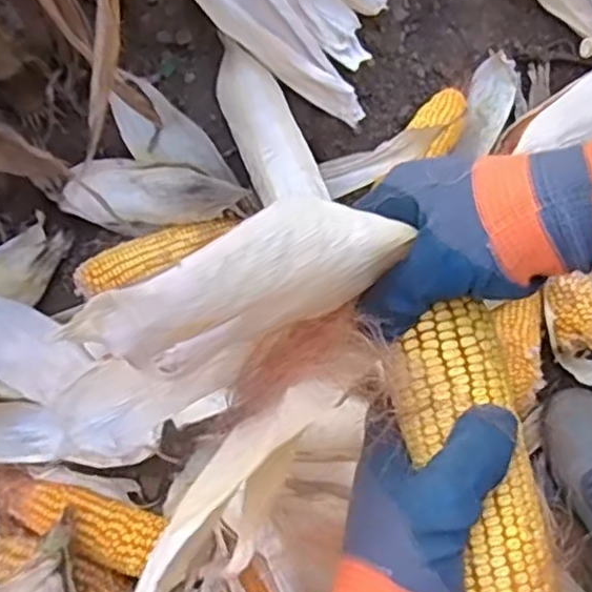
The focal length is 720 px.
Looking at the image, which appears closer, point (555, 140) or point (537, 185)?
point (537, 185)

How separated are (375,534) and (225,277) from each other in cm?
13.4

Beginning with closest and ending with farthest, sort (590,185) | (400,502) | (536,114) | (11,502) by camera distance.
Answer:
(590,185)
(400,502)
(11,502)
(536,114)

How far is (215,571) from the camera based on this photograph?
2.093 feet

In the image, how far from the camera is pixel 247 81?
698 mm

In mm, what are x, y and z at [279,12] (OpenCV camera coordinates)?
(-15, -277, 700)

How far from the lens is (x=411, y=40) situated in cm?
76.7

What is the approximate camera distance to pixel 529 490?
0.32 meters

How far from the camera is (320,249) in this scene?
0.28m

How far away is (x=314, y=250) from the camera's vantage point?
275mm

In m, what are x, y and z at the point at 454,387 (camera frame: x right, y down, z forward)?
(0.074, 0.042, 0.326)

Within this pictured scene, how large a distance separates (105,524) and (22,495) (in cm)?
7.6

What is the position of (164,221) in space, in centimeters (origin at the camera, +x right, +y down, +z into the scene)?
(-12.2, -7.1, 69.2)

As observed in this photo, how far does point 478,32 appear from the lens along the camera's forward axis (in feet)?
2.58

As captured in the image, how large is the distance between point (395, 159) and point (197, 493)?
0.49 meters

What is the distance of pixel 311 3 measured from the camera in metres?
0.71

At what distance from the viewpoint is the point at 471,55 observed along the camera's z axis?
0.79 meters

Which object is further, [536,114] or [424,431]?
[536,114]

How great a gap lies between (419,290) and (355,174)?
1.363 ft

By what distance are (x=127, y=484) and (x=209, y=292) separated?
0.47m

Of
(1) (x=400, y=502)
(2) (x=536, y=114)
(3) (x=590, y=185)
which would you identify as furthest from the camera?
(2) (x=536, y=114)

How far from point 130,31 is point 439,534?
0.64 meters

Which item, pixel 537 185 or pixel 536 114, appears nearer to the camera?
pixel 537 185
